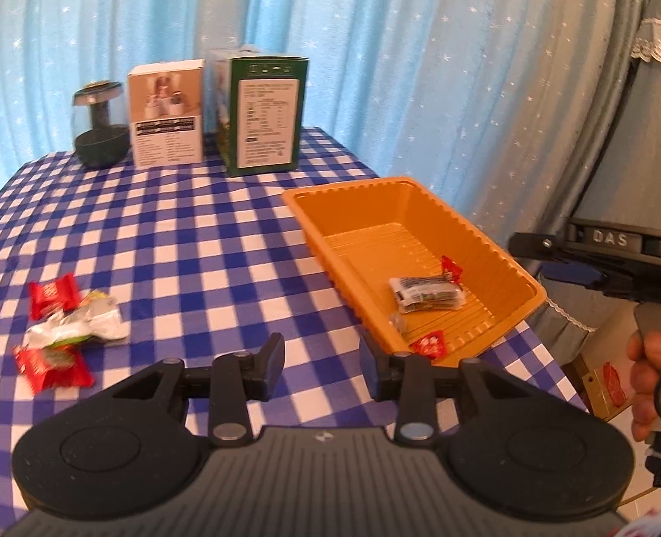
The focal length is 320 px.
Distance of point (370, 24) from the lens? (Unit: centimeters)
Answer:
64.2
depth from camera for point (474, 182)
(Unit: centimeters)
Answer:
101.6
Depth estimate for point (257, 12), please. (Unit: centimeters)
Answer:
58.2
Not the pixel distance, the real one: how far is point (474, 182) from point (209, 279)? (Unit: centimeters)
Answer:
98.7
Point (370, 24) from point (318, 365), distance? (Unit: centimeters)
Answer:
80.9
